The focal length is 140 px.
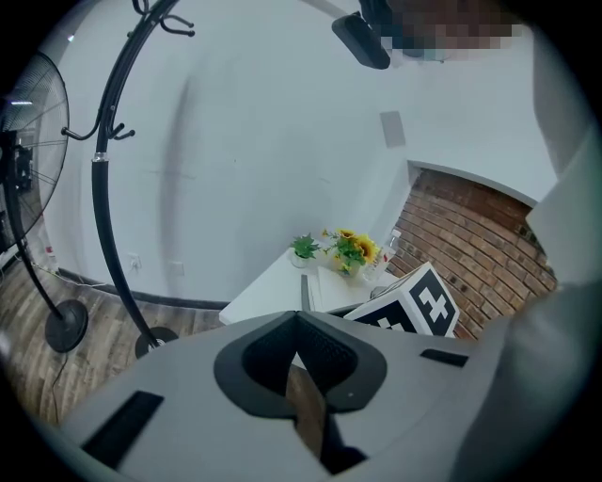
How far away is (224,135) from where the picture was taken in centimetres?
48.7

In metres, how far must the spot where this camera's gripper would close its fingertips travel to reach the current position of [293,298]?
0.241

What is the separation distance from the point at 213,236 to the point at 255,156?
1.480 ft

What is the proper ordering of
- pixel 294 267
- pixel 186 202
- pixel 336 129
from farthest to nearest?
pixel 336 129 > pixel 186 202 > pixel 294 267

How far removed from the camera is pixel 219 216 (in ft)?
2.120

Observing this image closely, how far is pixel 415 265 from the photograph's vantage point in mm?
735

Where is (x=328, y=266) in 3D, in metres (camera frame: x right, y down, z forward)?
(0.111, 0.101, 0.538)

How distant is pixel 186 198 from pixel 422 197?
1.344 metres

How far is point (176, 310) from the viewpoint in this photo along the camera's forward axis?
787mm

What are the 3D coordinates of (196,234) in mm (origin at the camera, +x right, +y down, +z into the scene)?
(-535, -31, 638)

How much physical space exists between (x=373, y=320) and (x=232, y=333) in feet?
0.365

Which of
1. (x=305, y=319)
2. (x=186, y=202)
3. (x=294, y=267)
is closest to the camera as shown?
(x=305, y=319)

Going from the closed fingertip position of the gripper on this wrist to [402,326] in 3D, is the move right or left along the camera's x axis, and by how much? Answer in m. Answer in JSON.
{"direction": "right", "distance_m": 0.071}

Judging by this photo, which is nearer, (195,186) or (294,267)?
(294,267)

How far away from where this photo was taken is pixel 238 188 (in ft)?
2.036

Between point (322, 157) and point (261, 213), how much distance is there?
1.441 feet

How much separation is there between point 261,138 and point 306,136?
21.7cm

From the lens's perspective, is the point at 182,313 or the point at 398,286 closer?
the point at 398,286

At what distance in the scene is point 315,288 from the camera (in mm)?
397

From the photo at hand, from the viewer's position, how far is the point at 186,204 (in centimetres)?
55.9

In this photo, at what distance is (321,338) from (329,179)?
813 millimetres

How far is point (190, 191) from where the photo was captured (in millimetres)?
541

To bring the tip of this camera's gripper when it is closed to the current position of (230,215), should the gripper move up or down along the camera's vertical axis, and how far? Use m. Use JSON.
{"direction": "up", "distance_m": 0.183}

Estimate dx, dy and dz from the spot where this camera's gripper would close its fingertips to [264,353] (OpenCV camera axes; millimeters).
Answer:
(-28, 12, -42)

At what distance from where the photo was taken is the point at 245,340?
0.063 meters

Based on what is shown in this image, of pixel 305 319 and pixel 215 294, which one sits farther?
pixel 215 294

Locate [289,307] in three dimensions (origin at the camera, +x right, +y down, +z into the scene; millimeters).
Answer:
(-24, 152, 306)
